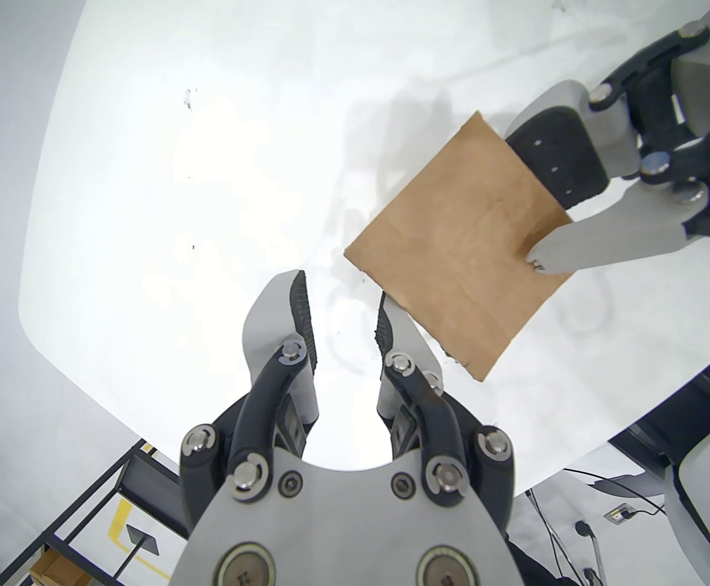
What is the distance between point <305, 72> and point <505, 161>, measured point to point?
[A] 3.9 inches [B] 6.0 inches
B

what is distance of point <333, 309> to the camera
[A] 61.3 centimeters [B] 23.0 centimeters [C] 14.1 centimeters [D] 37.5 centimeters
B

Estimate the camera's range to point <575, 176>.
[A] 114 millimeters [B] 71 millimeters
A

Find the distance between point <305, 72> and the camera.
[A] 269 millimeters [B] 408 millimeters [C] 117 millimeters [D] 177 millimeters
D

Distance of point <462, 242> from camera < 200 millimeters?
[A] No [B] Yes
B

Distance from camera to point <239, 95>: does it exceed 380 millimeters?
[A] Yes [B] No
B

